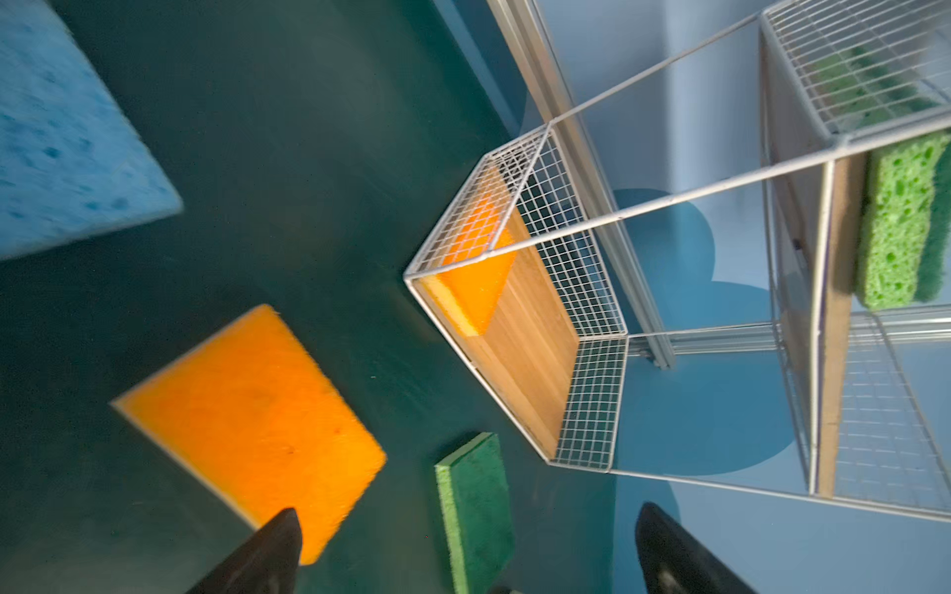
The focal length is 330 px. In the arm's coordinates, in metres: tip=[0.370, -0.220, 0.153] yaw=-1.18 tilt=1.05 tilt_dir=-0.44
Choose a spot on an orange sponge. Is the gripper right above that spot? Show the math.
Orange sponge: pixel (242, 409)
Where the gripper would land: (280, 444)
Error right in the picture ~ -0.019 m
Error up in the picture ~ 0.017 m
Picture right, in the arm's axes = (cos(yaw), sin(yaw)) = (cos(-1.18), sin(-1.18)) = (0.381, -0.925)
Picture up, in the arm's axes = (-sin(yaw), cos(yaw)) = (0.925, 0.381)
Move = error right * picture right + error up * picture up = -0.019 * (0.381, -0.925) + 0.017 * (0.925, 0.381) = (0.008, 0.024) m
New position = tip + move = (0.370, -0.220) + (0.008, 0.024) = (0.378, -0.196) m
Length of the move = sqrt(0.008**2 + 0.024**2) = 0.025 m
Lined up (within 0.02 m)? 0.025 >= 0.02, so no
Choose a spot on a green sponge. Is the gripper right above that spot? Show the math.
Green sponge: pixel (470, 471)
Where the gripper would land: (280, 444)
Error right in the picture ~ 0.153 m
Error up in the picture ~ -0.045 m
Picture right, in the arm's axes = (cos(yaw), sin(yaw)) = (cos(-1.18), sin(-1.18)) = (0.381, -0.925)
Picture up, in the arm's axes = (-sin(yaw), cos(yaw)) = (0.925, 0.381)
Move = error right * picture right + error up * picture up = 0.153 * (0.381, -0.925) + (-0.045) * (0.925, 0.381) = (0.017, -0.159) m
New position = tip + move = (0.370, -0.220) + (0.017, -0.159) = (0.387, -0.379) m
Length of the move = sqrt(0.017**2 + (-0.159)**2) = 0.160 m
Lined up (within 0.02 m)? 0.160 >= 0.02, so no
